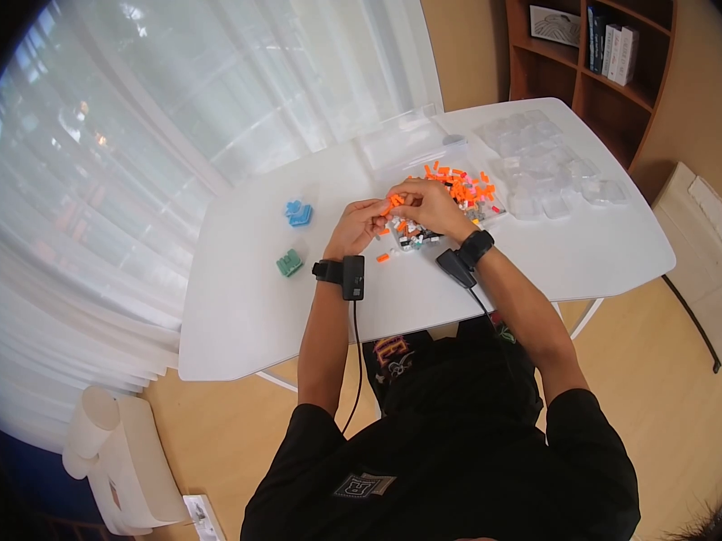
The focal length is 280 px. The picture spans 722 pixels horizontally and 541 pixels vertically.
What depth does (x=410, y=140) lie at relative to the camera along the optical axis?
663 mm

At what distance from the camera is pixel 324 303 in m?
0.440

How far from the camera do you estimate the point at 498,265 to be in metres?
0.367

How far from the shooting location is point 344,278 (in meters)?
0.432

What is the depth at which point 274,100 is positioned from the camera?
6.030 ft

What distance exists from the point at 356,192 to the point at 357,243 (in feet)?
0.654

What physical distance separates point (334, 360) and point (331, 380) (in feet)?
0.111

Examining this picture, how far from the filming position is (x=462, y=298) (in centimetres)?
43.7

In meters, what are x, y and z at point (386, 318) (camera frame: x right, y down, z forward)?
(0.044, 0.085, 0.478)

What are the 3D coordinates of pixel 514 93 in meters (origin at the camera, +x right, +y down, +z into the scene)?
(0.828, -0.982, 1.115)

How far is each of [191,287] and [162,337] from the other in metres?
1.459

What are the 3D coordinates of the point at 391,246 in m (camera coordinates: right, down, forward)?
(0.056, -0.044, 0.514)

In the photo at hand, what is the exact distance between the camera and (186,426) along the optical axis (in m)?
1.268

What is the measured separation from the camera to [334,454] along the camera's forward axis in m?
0.301

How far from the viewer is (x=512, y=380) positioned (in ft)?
1.392

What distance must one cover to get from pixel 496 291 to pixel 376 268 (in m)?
0.222

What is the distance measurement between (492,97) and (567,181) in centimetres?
111.8

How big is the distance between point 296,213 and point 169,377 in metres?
1.657
